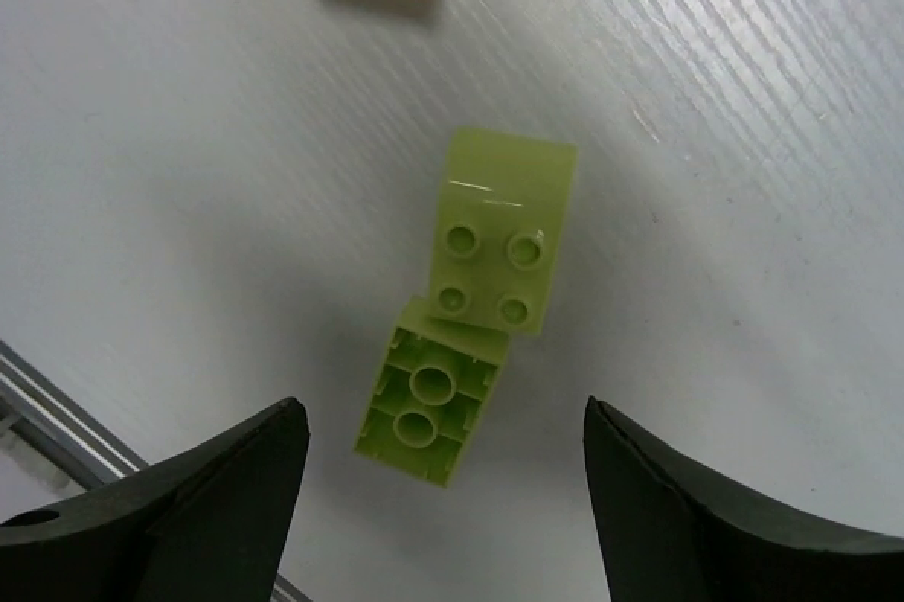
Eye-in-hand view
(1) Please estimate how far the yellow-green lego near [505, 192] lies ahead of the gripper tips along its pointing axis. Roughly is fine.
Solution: about 4 cm
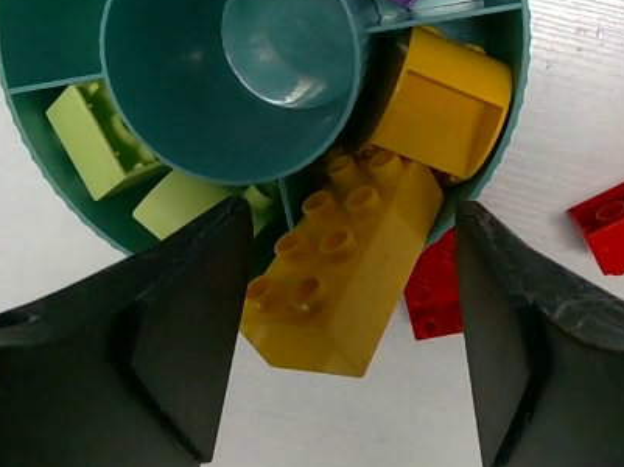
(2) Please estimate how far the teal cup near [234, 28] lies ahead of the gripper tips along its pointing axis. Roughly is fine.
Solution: about 10 cm
